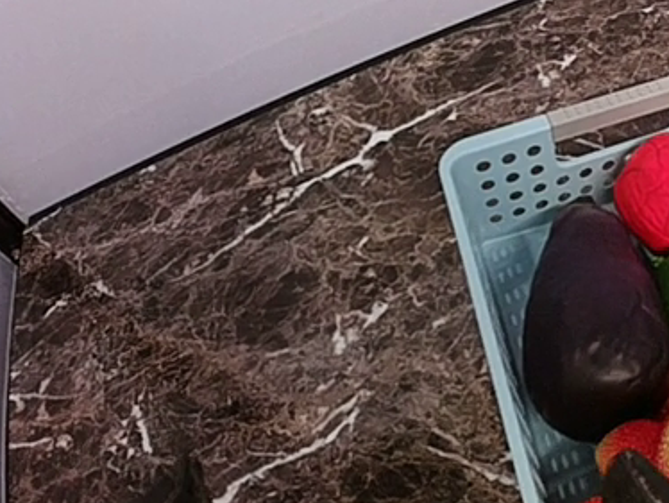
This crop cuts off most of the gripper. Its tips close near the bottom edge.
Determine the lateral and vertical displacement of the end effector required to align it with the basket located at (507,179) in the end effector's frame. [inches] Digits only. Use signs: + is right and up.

(2.4, -2.4)

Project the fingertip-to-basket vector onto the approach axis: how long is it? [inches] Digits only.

9.8

